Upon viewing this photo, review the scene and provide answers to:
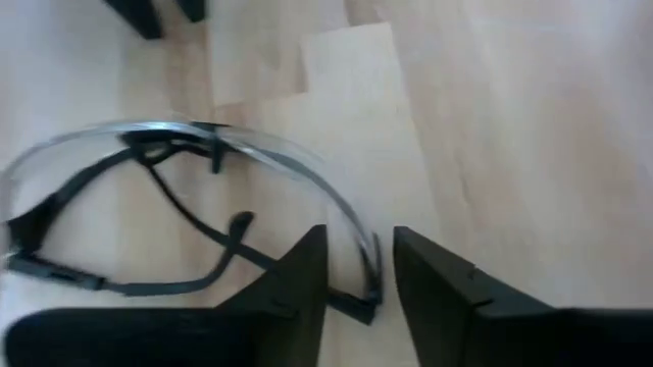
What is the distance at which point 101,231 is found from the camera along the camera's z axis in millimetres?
131

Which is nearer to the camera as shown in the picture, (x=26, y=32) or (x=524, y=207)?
(x=524, y=207)

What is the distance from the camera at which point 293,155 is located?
0.14m

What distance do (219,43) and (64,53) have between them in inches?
2.96

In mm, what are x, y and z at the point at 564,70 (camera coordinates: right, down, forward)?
(102, -50, 143)

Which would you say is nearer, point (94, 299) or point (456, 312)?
point (456, 312)

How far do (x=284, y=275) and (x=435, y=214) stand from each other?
0.08m

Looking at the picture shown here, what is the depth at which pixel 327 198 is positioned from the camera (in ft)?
0.43

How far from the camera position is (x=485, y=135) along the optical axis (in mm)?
136

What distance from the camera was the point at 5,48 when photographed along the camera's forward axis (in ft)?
0.52

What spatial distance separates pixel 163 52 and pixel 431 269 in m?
0.15

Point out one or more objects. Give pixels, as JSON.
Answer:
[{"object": "glasses", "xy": [235, 239]}]

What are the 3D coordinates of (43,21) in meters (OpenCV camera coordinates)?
(-0.142, -0.081, 0.162)

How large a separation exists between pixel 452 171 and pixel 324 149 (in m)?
0.05

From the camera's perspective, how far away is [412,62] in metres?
0.15

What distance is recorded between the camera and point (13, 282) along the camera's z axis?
12.7 centimetres

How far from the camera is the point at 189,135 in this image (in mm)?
138
